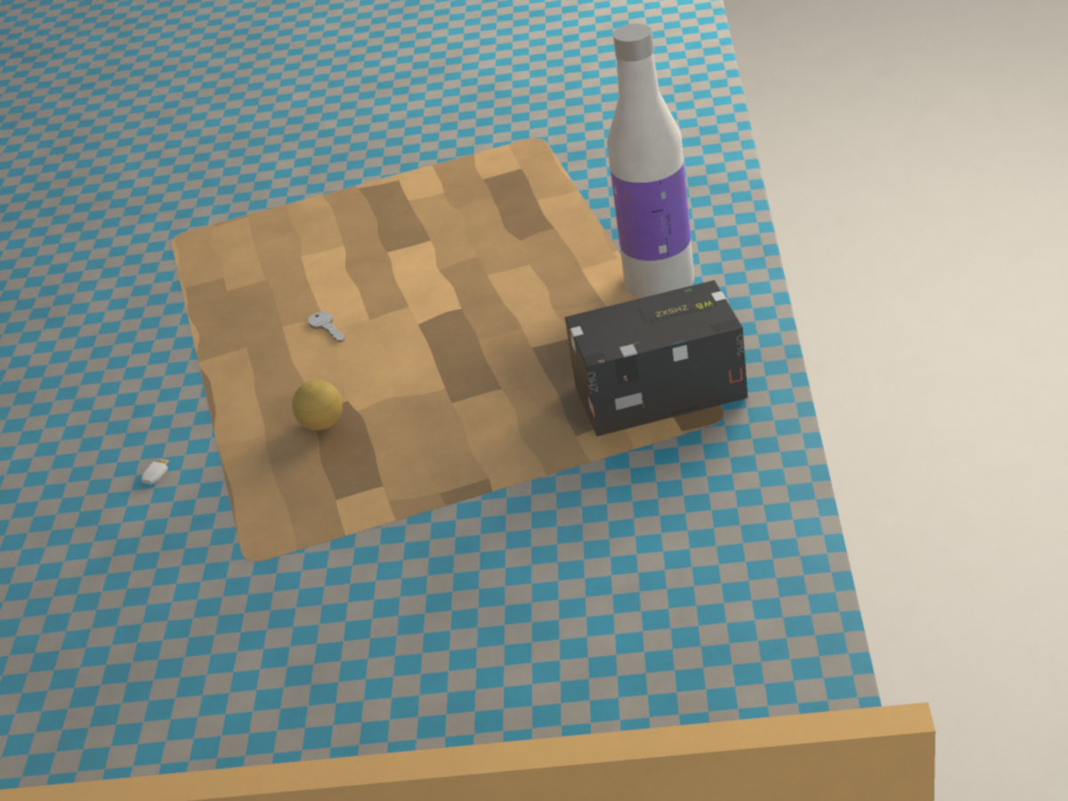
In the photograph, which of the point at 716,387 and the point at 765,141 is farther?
the point at 765,141

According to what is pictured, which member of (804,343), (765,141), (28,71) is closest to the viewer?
(28,71)

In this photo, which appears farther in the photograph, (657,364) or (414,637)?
(657,364)

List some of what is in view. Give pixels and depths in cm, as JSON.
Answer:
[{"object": "key", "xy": [326, 324], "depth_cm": 141.1}, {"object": "ball", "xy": [317, 405], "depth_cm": 127.3}]

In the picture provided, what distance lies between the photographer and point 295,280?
147.8cm

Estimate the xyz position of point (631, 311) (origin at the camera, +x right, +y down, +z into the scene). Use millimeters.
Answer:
(74, -68, 1249)

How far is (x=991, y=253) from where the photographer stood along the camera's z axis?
8.343 ft

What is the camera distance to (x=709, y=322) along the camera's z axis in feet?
4.016

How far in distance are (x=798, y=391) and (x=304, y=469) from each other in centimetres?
38.5

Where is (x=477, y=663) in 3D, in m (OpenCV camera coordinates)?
(-0.037, 0.174, 1.079)

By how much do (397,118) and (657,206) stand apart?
469mm

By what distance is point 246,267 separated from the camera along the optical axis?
1.508m

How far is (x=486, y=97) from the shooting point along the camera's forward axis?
170.8 cm

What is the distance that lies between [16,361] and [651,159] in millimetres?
588

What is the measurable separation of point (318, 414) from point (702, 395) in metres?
0.299

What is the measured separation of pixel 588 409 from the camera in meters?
1.252

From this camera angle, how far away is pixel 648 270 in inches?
53.49

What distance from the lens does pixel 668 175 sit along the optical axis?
1.308 metres
